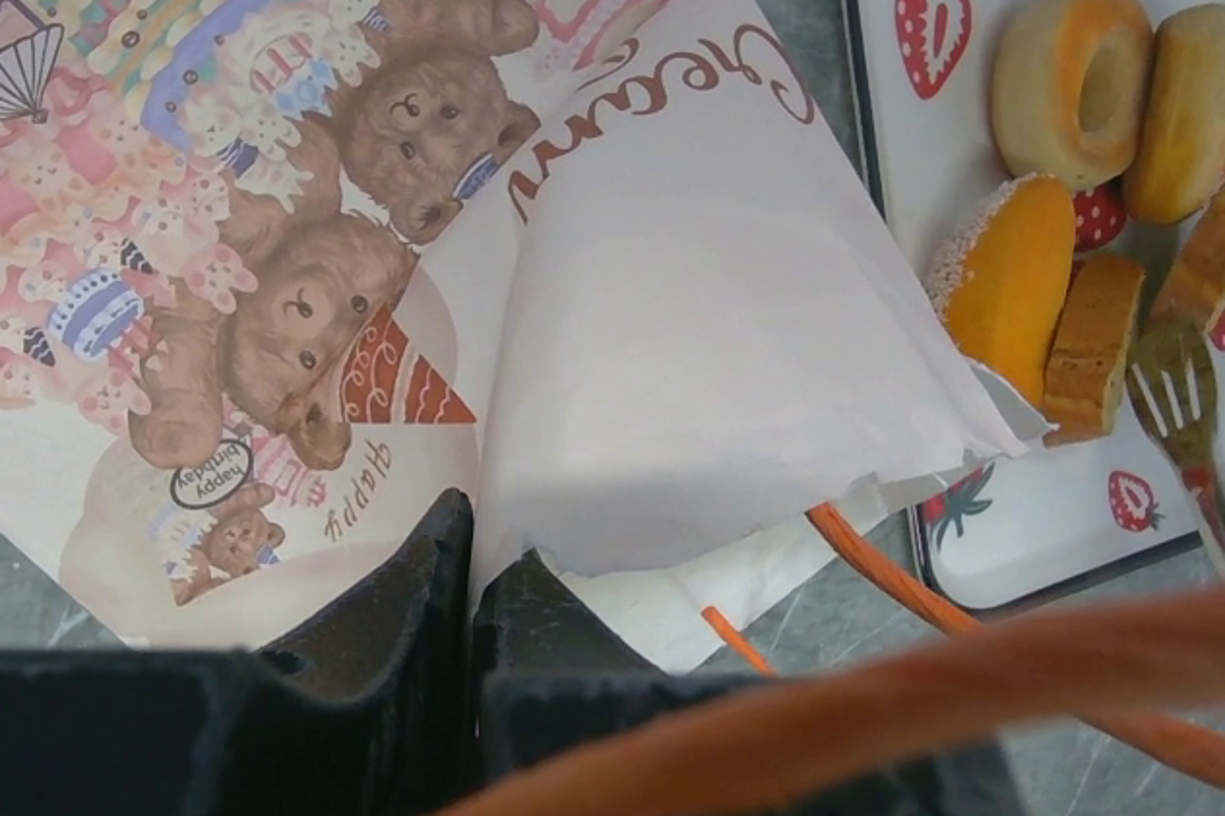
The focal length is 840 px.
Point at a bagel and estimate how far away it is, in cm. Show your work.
Position in the image: (1078, 41)
Endpoints: (993, 71), (1146, 94)
Apparent size = sqrt((1146 - 993)^2 + (94 - 71)^2) = 155 px
Actual size ≈ 7.3 cm
Distance from the camera = focal length * actual size / apparent size = 840 * 7.3 / 155 = 39.6 cm
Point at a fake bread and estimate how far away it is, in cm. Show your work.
Position in the image: (1105, 289)
Endpoints: (1073, 441), (1108, 255)
Apparent size = sqrt((1108 - 1073)^2 + (441 - 255)^2) = 189 px
Actual size ≈ 9.2 cm
Distance from the camera = focal length * actual size / apparent size = 840 * 9.2 / 189 = 40.9 cm
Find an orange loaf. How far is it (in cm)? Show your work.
Position in the image: (997, 280)
Endpoints: (932, 266), (1065, 297)
Apparent size = sqrt((1065 - 932)^2 + (297 - 266)^2) = 137 px
Actual size ≈ 5.8 cm
Distance from the camera = focal length * actual size / apparent size = 840 * 5.8 / 137 = 35.6 cm
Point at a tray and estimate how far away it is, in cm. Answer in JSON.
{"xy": [1067, 516], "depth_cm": 44.4}
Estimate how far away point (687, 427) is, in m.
0.15
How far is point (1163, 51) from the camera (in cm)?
38.4
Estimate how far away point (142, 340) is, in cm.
30.4
